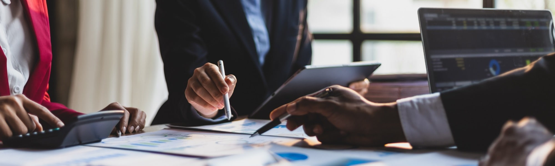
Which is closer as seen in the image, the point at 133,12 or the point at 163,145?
the point at 163,145

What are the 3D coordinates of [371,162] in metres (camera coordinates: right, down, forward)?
(0.13, 0.11, 0.58)

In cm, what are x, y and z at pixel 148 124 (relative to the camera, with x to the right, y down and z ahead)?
(-84, 27, 270)

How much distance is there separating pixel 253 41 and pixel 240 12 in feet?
0.42

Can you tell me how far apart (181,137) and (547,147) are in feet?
2.14

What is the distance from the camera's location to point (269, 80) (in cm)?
173

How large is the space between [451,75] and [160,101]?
82.2 inches

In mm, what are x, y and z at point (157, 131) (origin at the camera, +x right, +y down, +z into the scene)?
(-279, 112, 971)

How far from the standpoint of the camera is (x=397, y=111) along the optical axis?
0.70 m

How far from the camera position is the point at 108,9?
8.07 ft

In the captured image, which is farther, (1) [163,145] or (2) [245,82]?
(2) [245,82]

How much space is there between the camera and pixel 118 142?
79cm

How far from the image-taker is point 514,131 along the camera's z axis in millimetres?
459

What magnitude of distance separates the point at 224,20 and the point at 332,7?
4.25ft

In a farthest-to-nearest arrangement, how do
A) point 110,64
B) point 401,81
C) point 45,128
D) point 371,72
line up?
point 110,64, point 401,81, point 371,72, point 45,128

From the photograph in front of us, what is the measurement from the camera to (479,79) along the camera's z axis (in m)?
1.08

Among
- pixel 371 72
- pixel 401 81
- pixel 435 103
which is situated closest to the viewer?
pixel 435 103

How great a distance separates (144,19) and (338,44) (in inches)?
48.5

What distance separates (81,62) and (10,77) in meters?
1.51

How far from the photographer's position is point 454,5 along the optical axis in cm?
253

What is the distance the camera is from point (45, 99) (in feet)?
3.99

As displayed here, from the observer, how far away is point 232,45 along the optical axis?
160 centimetres
